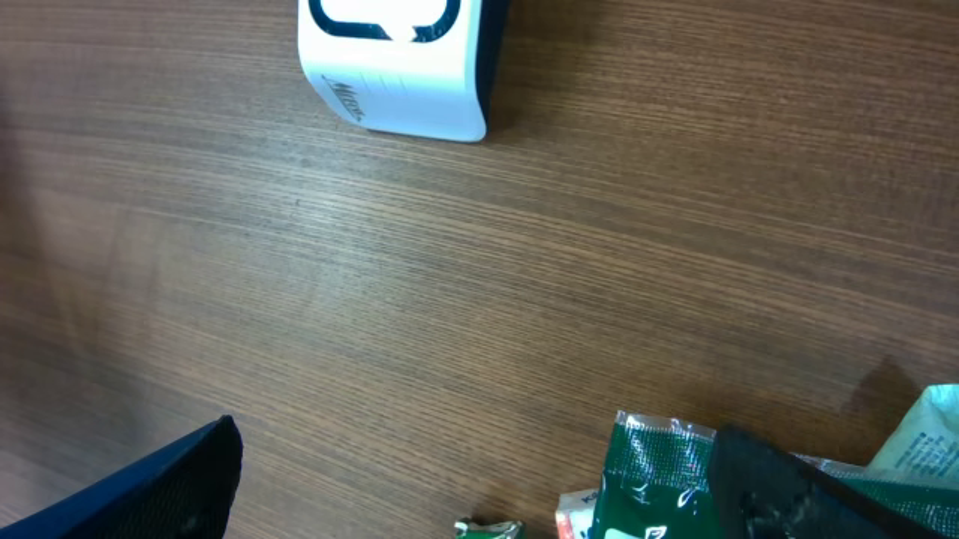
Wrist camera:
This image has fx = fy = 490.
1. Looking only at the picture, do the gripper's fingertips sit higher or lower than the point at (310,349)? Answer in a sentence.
In the picture, the gripper's fingertips appear lower than the point at (310,349).
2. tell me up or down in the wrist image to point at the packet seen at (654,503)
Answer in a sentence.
Shift down, then it points at the packet seen at (654,503).
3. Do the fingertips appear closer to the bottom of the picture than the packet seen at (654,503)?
No.
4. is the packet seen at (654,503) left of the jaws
no
